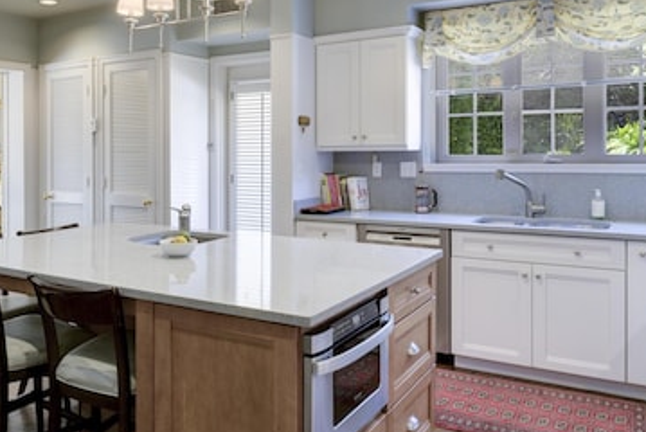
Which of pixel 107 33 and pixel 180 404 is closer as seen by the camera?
pixel 180 404

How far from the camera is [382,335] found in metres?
2.25

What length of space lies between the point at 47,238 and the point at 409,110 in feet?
8.11

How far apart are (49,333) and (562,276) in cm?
274

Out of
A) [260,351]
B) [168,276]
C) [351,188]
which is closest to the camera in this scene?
[260,351]

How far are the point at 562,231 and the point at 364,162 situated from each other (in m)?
1.54

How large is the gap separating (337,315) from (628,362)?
91.9 inches

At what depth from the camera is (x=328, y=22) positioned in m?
4.56

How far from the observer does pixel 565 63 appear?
4302 mm

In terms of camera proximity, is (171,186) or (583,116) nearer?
(583,116)

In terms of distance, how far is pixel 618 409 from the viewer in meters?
3.61

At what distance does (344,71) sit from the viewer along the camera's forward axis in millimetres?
4484

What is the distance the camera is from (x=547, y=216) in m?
4.29

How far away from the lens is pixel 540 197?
4334mm

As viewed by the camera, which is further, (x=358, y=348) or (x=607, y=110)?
(x=607, y=110)

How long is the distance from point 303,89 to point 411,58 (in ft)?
2.49

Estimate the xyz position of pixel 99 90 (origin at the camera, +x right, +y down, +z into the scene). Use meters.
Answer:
(-1.98, -1.10, 5.42)

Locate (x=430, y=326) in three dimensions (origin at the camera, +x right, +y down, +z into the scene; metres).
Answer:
(0.45, 0.46, 2.88)

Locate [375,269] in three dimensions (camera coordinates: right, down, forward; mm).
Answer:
(186, 193, 2476)

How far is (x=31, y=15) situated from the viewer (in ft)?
18.2

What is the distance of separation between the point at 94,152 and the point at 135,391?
12.7 ft

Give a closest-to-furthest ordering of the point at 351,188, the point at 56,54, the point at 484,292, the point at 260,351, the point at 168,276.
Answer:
the point at 260,351
the point at 168,276
the point at 484,292
the point at 351,188
the point at 56,54

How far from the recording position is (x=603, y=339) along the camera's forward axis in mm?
3728
